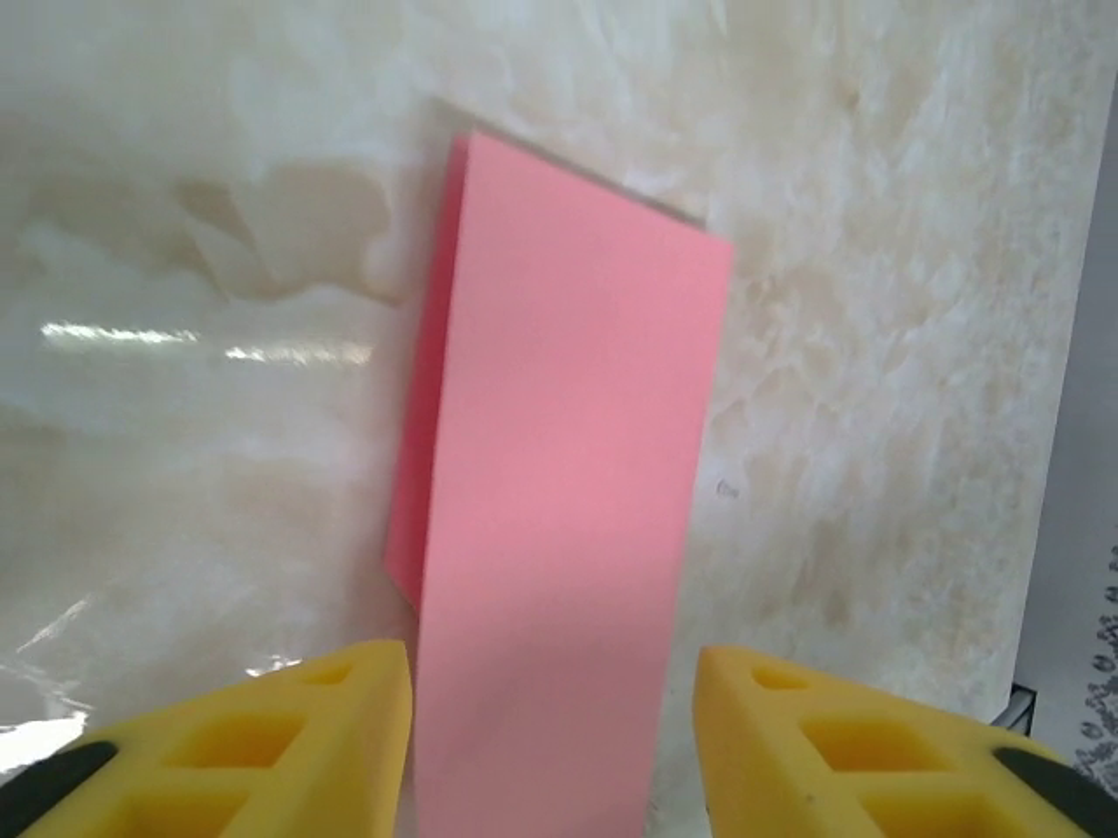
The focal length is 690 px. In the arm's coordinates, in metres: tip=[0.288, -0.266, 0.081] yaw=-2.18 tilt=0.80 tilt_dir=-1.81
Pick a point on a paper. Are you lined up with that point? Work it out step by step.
Paper: pixel (565, 358)
Where the gripper would land, going straight down: (324, 543)
Offset right in the picture ~ 0.059 m
Offset up in the picture ~ 0.035 m
Picture right, in the arm's axes = (cos(yaw), sin(yaw)) = (cos(-2.18), sin(-2.18)) = (-0.572, -0.820)
Picture up, in the arm's axes = (-sin(yaw), cos(yaw)) = (0.820, -0.572)
Move = offset right * picture right + offset up * picture up = 0.059 * (-0.572, -0.820) + 0.035 * (0.820, -0.572) = (-0.005, -0.068) m
Goal = tip + move = (0.288, -0.266) + (-0.005, -0.068) = (0.283, -0.334) m
Distance to move = sqrt((-0.005)**2 + (-0.068)**2) = 0.068 m
Lined up (within 0.02 m)? 0.068 >= 0.02, so no
